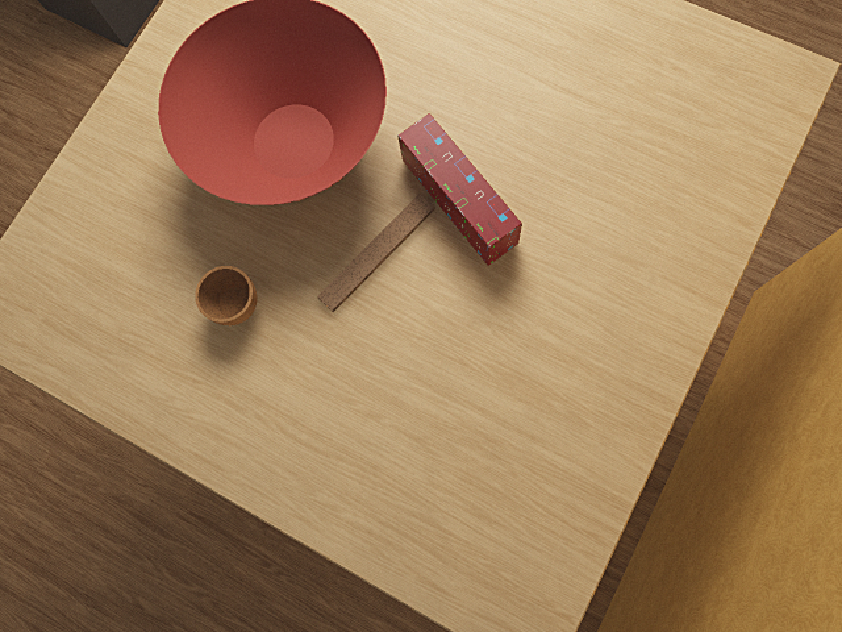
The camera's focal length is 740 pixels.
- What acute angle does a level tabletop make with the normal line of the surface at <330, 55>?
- approx. 37°
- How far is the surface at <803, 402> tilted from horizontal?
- approx. 90°
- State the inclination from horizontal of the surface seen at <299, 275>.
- approx. 0°
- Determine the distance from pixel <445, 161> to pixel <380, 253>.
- approx. 0.131 metres
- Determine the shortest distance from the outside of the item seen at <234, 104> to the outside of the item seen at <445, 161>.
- approx. 0.028 metres
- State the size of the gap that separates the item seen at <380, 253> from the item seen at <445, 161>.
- approx. 0.007 metres
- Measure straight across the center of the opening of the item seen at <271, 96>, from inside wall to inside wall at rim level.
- approx. 0.253 metres
